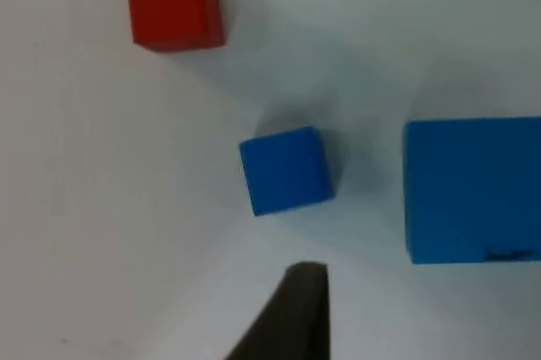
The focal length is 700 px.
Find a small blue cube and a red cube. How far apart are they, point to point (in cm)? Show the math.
Small blue cube: at (286, 169), depth ≈ 26.1 cm
Red cube: at (174, 5), depth ≈ 26.9 cm
Difference in the image plane ≈ 7.6 cm
Depth difference = 26.9 - 26.1 = 0.8 cm
Total distance = √(difference in the image plane² + depth difference²) = √(7.6² + 0.8²) = 7.6 cm
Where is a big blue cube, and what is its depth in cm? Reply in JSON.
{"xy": [483, 189], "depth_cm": 23.8}
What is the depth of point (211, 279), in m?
0.285
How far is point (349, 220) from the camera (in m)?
0.287
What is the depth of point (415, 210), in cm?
23.8
